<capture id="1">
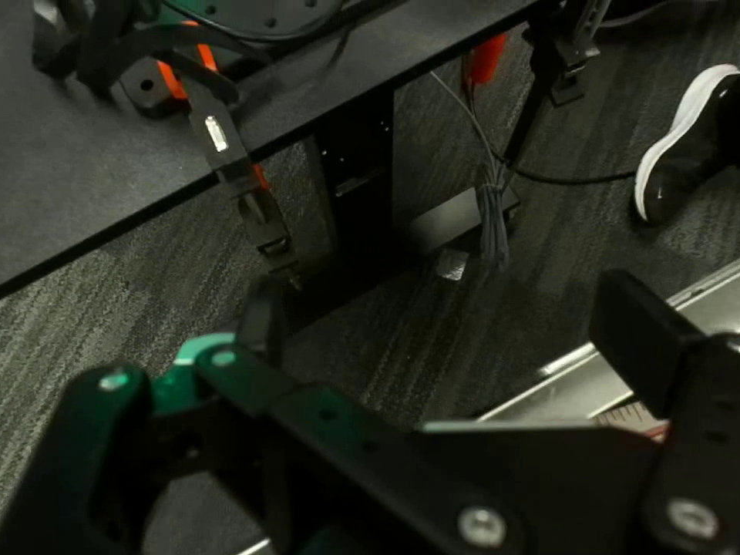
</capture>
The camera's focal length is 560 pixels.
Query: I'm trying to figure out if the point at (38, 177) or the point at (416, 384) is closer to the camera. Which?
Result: the point at (38, 177)
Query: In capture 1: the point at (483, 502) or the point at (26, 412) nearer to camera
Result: the point at (483, 502)
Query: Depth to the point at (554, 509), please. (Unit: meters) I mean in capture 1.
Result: 0.080 metres
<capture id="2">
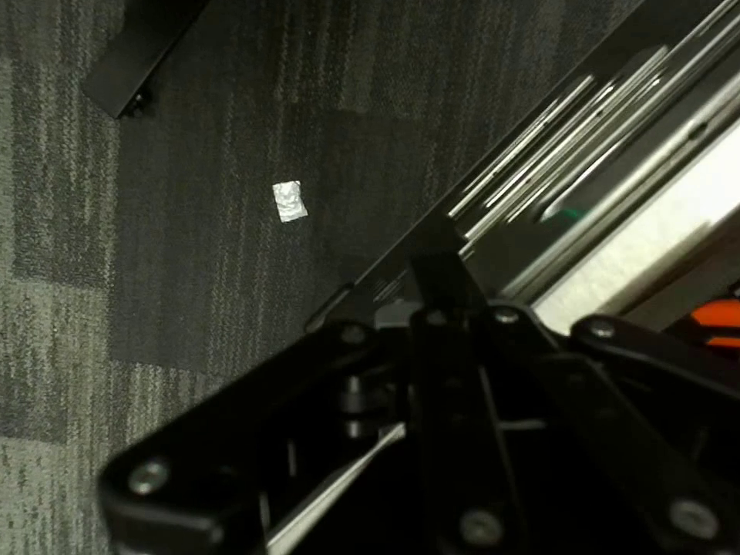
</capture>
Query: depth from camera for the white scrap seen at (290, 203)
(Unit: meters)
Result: 0.986 metres
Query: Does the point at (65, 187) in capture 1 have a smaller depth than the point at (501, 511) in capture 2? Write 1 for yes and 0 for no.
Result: 0
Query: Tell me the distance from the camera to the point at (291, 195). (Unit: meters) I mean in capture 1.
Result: 1.151 metres
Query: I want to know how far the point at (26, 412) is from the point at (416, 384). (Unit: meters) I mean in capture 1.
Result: 0.738 metres
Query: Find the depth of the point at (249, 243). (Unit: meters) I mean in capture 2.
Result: 1.009 metres
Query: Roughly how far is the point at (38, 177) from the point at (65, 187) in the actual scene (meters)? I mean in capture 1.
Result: 0.018 metres
